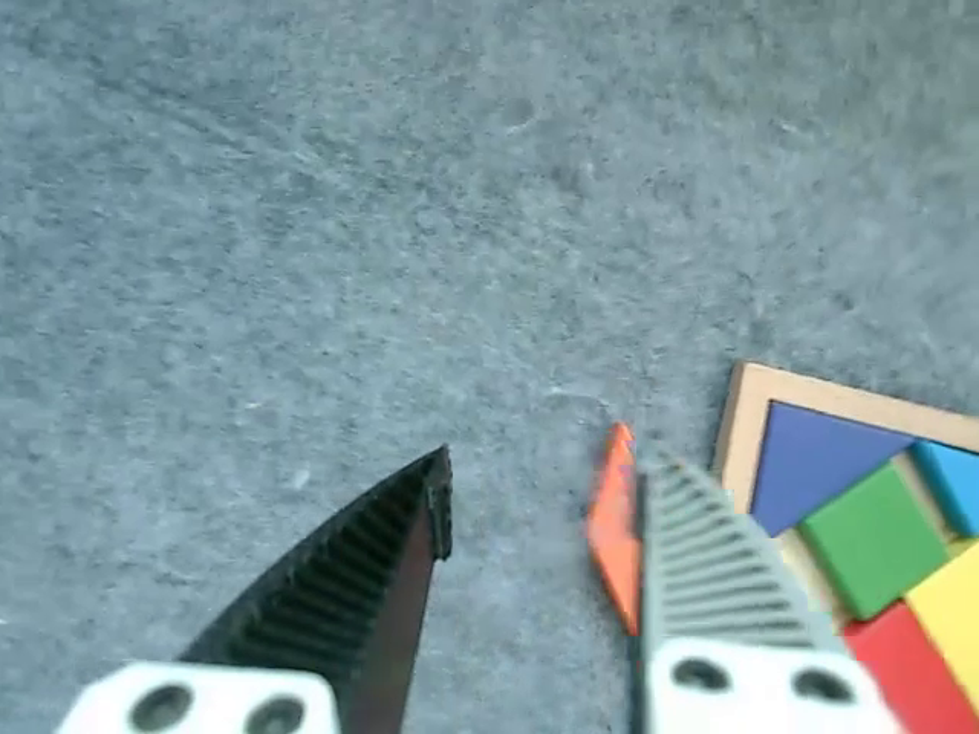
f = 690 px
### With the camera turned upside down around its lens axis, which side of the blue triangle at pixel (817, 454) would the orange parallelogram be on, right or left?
Right.

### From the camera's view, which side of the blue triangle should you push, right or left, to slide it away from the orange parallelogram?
Left.

